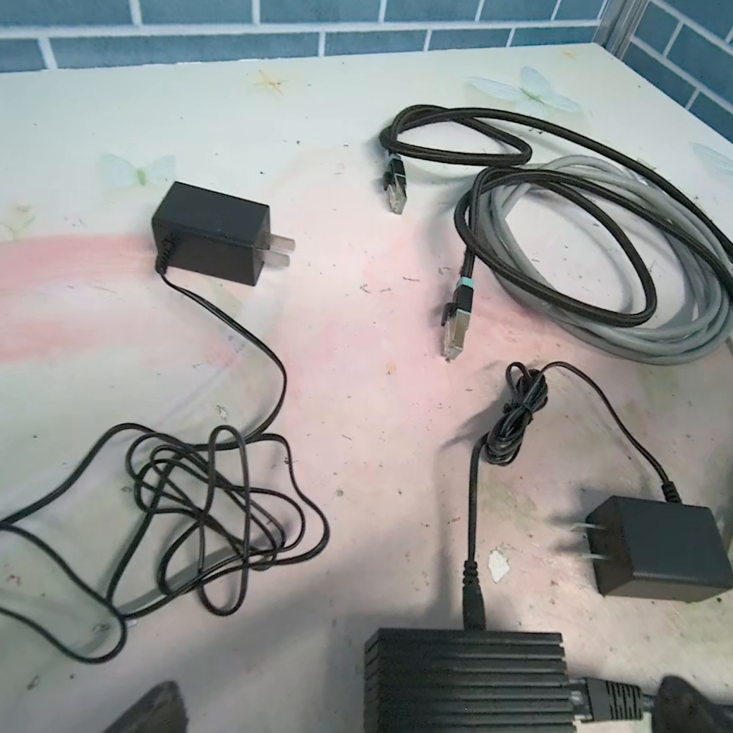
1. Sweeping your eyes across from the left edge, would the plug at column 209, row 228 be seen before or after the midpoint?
Before.
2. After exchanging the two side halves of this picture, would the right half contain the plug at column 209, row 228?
Yes.
